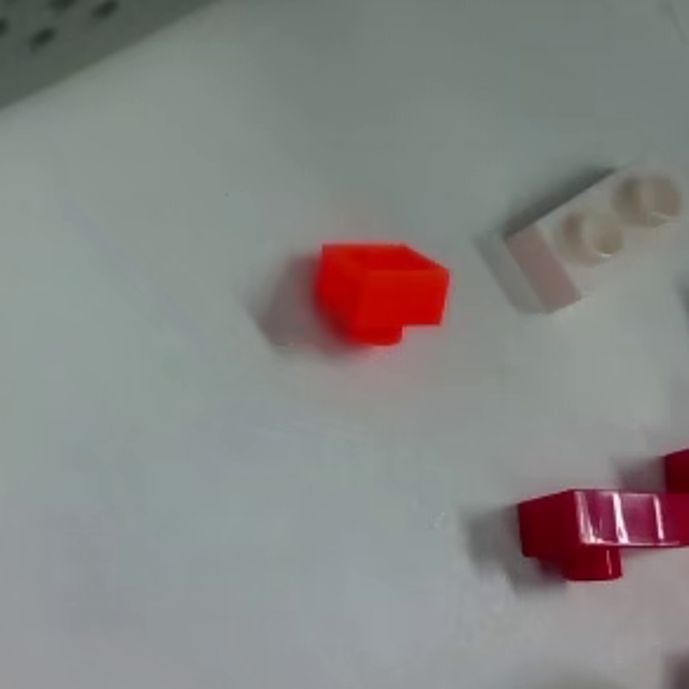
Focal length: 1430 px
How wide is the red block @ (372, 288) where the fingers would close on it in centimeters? 2.1 centimetres
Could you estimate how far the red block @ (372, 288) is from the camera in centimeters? 22.2 centimetres
